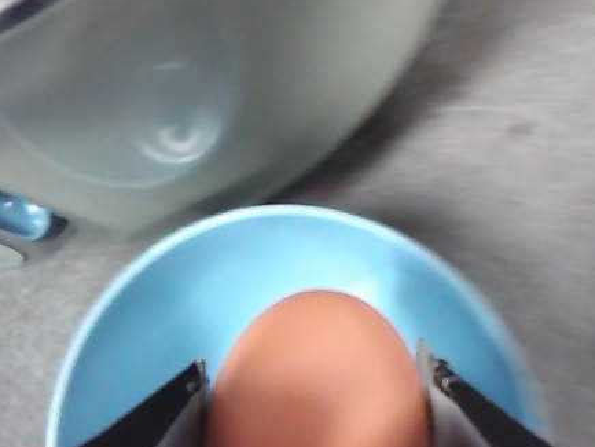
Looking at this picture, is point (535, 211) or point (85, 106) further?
point (535, 211)

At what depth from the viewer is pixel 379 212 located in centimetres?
21.3

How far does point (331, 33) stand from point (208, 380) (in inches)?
3.14

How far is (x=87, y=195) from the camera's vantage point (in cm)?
14.6

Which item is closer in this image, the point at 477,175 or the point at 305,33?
the point at 305,33

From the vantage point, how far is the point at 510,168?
0.21 m

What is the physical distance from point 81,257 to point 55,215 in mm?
88

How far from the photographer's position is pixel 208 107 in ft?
0.44

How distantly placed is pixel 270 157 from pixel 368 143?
0.06 m

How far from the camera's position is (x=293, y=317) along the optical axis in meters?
0.12

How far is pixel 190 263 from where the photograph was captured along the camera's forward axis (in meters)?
0.18

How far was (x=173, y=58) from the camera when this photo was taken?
116 mm

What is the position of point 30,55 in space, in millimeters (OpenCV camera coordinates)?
(-42, -27, 102)

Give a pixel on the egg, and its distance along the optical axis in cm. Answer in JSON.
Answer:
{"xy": [318, 438], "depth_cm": 9.8}

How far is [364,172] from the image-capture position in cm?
21.7

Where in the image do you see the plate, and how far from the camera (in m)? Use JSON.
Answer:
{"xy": [143, 329], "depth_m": 0.186}

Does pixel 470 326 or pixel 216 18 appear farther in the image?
pixel 470 326

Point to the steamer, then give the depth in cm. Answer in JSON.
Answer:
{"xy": [210, 81], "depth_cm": 12.7}

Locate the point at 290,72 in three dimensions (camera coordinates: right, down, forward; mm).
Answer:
(-1, -34, 140)

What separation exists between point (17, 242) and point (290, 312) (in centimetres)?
7.3
